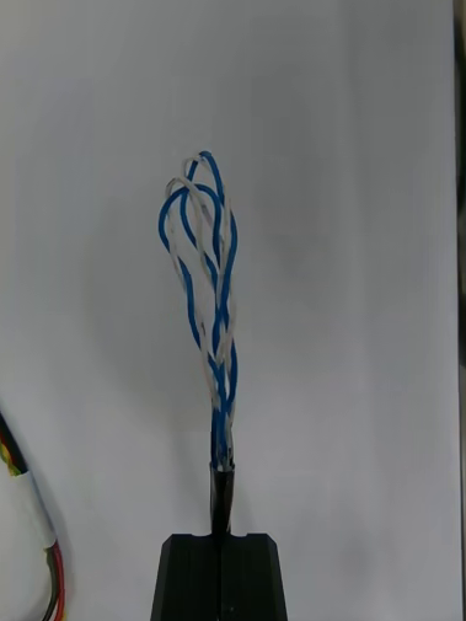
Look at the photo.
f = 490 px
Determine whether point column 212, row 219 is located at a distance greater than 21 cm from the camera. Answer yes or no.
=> no
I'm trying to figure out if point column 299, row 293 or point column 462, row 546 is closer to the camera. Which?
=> point column 299, row 293
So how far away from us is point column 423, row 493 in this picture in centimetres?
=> 13.5 cm
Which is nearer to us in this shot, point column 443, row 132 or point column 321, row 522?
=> point column 443, row 132
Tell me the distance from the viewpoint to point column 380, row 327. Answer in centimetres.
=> 12.1 cm
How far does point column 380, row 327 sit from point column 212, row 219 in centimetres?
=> 4.9 cm
